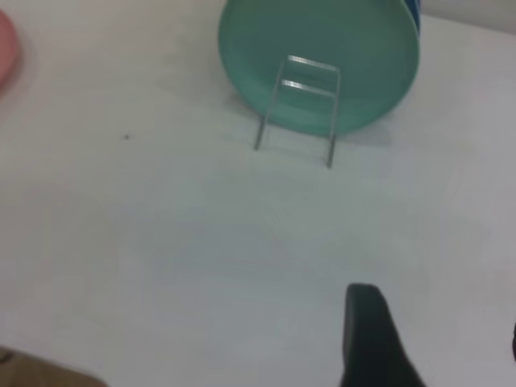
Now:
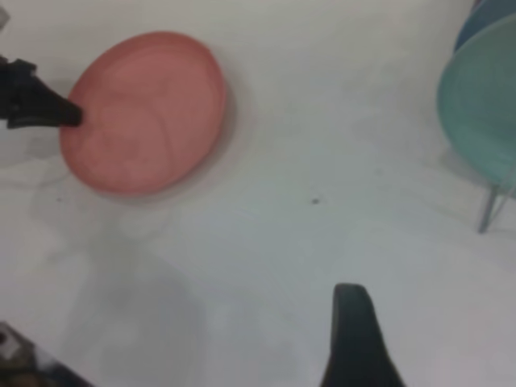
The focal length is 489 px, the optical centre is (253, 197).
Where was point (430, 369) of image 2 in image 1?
[228, 243]
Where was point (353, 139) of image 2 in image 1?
[156, 89]
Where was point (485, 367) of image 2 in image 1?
[266, 235]
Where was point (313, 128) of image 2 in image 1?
[120, 81]
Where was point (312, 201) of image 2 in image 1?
[125, 136]
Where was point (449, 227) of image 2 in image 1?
[234, 148]
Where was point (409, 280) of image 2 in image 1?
[209, 186]
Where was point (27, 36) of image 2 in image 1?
out of view
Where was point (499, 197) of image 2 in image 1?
[266, 124]
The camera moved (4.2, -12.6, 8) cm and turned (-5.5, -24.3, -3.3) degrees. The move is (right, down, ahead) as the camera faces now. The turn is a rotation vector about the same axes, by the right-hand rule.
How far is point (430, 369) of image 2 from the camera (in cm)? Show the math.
Same point in image 1: (228, 243)
Lens distortion: small
Without the rotation = (228, 243) rotated by (5.5, 24.3, 3.3) degrees = (443, 202)
Parallax in y = 202 - 369 = -167 px
Pixels from centre = 202 - 197 = 5 px
Depth = (focal length * move down - pixels from centre * move ahead) / parallax = (489 * (-12.6) - 5 * 8) / (-167) = (-6161.4 - 40) / (-167) = -6201.4 / (-167) = 37.1 cm
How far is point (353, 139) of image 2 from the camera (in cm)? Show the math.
Same point in image 1: (156, 89)
Lens distortion: small
Without the rotation = (156, 89) rotated by (5.5, 24.3, 3.3) degrees = (375, 37)
Parallax in y = 37 - 139 = -102 px
Pixels from centre = 37 - 197 = -160 px
Depth = (focal length * move down - pixels from centre * move ahead) / parallax = (489 * (-12.6) - (-160) * 8) / (-102) = (-6161.4 - (-1280)) / (-102) = -4881.4 / (-102) = 47.9 cm
